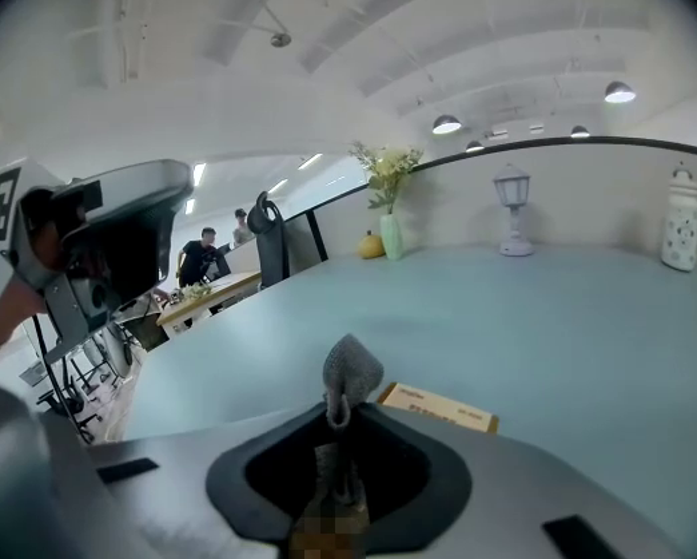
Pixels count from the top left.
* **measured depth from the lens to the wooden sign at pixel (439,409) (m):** 0.107
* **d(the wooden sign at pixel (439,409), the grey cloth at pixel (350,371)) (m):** 0.068
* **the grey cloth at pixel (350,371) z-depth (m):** 0.099
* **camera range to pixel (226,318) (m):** 0.490
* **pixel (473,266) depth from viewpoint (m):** 0.369
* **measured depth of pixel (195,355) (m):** 0.319
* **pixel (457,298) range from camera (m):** 0.270
